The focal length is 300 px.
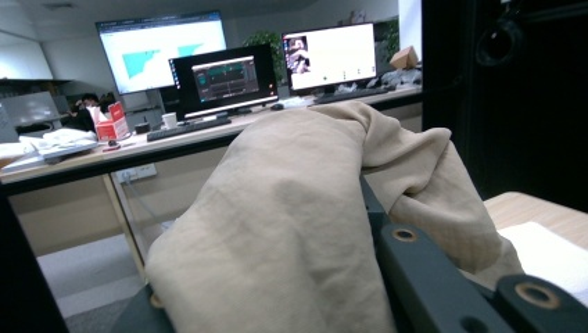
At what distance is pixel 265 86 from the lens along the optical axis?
180.3 cm

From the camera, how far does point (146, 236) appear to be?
1.45 m

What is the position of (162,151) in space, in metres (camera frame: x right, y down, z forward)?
(-0.409, -0.044, 0.948)

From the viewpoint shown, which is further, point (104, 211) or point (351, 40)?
point (351, 40)

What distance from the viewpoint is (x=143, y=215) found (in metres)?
1.40

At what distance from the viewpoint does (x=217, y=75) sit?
1714 mm

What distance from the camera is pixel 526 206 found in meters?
0.66

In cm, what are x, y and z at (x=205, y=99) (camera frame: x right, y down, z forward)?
(-50.1, -38.6, 173.7)

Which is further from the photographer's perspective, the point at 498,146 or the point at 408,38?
the point at 408,38

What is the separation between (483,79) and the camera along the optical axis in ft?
4.08

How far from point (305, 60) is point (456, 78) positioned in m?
0.83

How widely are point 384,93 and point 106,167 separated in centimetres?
135.5

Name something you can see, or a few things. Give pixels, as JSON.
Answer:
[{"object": "cloth", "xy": [291, 208]}]

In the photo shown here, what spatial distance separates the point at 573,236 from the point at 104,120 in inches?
74.78

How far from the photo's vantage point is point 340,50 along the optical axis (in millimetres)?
1822

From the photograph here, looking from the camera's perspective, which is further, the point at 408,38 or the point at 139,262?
the point at 408,38

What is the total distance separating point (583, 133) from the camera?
105.7cm

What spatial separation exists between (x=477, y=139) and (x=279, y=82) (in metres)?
1.11
